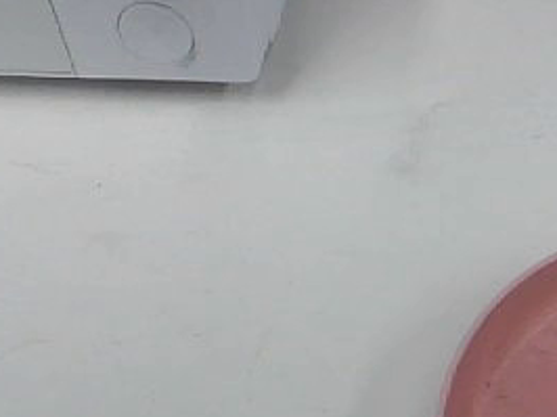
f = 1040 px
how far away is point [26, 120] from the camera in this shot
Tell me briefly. Point [26, 120] sits 555 mm from the camera.
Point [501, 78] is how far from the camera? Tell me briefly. The distance between the lens and point [501, 78] is 538 mm.
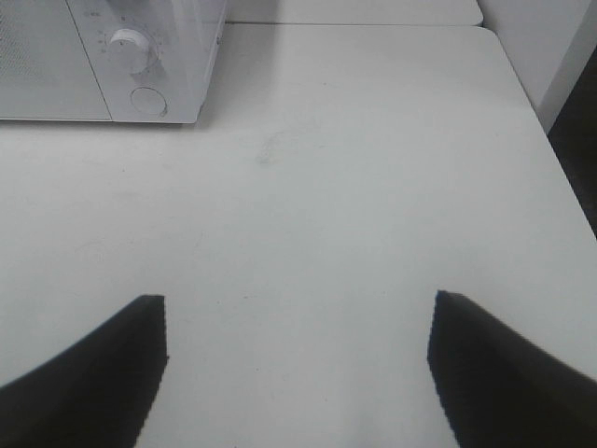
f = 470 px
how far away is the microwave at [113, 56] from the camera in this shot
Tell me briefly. The microwave at [113, 56] sits 435 mm from the camera.
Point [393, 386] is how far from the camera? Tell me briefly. The distance between the lens and point [393, 386] is 344 mm.
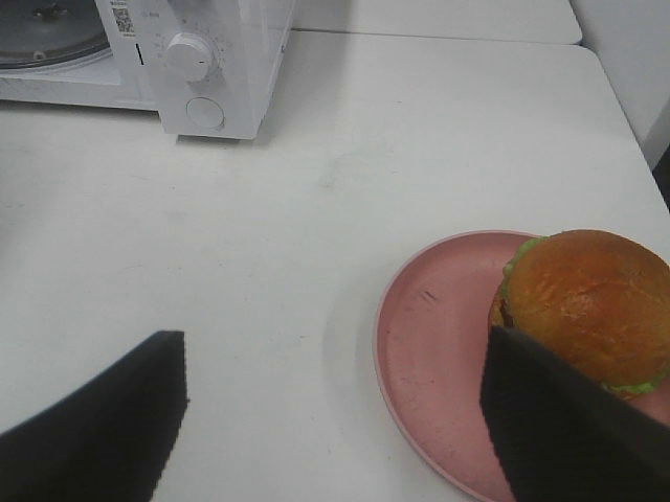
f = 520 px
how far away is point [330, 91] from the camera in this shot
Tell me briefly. Point [330, 91] sits 609 mm from the camera.
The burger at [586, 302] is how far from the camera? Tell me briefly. The distance between the lens and the burger at [586, 302] is 289 mm.
